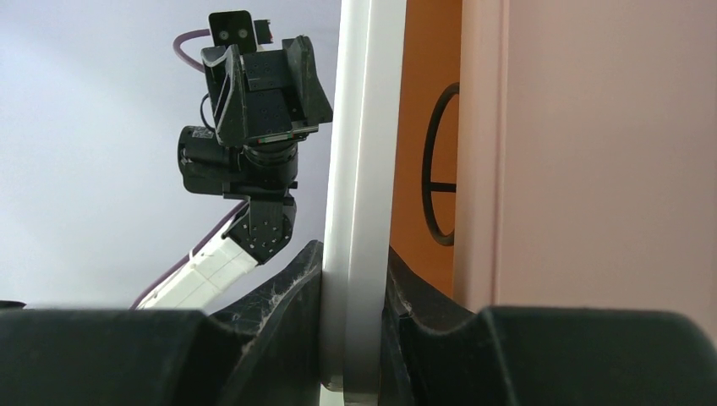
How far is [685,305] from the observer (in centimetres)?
13.3

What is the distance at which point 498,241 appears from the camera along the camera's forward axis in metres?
0.115

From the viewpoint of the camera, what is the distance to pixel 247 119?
0.284 metres

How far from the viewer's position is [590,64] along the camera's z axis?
12.5 cm

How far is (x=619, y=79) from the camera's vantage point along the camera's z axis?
5.04 inches

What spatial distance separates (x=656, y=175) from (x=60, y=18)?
0.690 meters

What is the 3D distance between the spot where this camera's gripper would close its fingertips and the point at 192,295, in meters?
0.355

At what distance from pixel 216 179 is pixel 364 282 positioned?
333mm

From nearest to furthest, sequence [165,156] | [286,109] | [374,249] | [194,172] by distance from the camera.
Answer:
[374,249], [286,109], [194,172], [165,156]

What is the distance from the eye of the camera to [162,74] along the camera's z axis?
554 mm

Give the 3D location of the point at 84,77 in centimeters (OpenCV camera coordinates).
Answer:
(-41.5, -19.0, 55.1)

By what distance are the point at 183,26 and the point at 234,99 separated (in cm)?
35.2

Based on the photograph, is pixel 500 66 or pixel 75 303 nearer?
pixel 500 66

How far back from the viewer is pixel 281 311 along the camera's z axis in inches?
2.88

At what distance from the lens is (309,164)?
2.183 ft

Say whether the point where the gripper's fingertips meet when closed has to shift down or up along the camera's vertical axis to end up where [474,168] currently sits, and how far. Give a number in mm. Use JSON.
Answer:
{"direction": "up", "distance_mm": 29}

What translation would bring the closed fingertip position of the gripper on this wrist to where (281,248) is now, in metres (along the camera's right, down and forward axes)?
(-0.082, 0.035, 0.264)

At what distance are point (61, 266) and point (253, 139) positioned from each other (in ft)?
2.395

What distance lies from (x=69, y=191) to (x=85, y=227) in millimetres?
84

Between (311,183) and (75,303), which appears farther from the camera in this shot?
(75,303)

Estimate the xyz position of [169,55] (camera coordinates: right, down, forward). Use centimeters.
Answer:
(-27.7, -21.8, 53.9)

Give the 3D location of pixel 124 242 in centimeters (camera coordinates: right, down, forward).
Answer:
(-46.6, 8.2, 72.9)

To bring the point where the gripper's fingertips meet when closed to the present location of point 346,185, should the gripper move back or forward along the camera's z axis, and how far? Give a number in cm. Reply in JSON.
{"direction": "back", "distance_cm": 4.6}

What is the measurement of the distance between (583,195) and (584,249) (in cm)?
1.9

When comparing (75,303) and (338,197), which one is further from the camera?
(75,303)

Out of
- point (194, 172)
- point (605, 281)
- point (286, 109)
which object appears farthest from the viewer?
point (194, 172)

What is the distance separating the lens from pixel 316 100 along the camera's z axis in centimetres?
28.6
